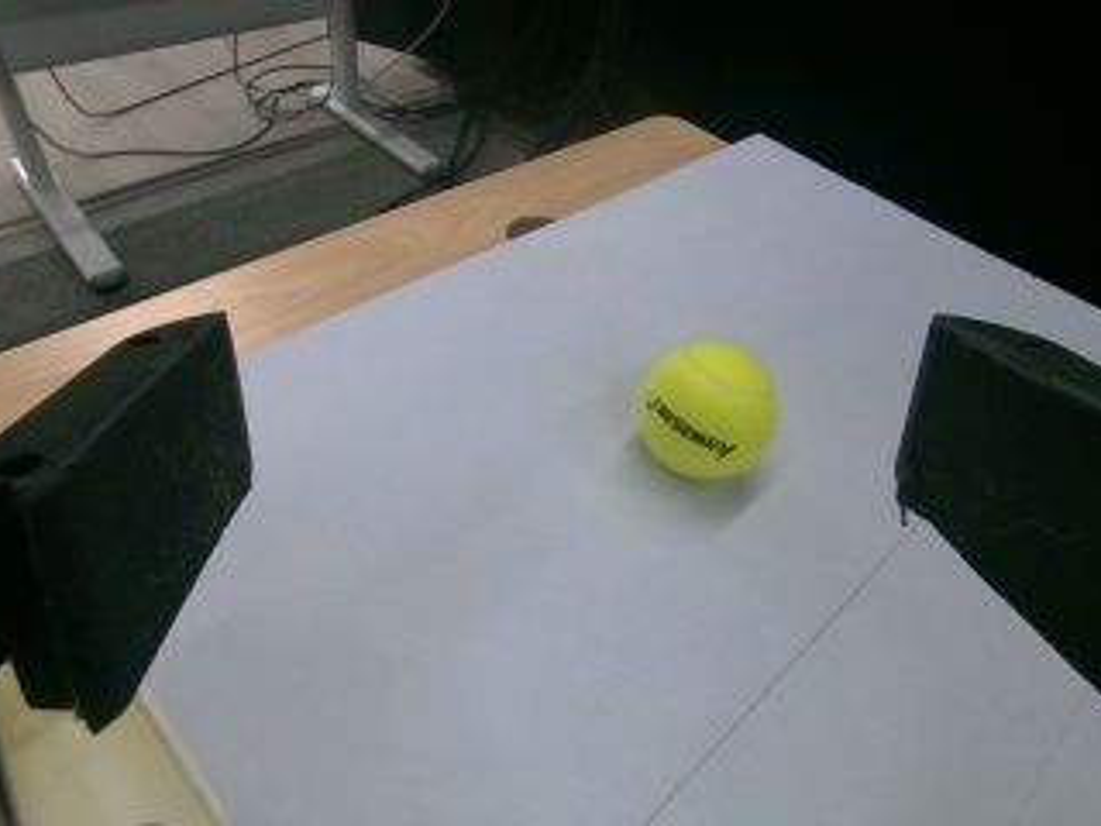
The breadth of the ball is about 6.5 cm.
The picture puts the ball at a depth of 33.6 cm.
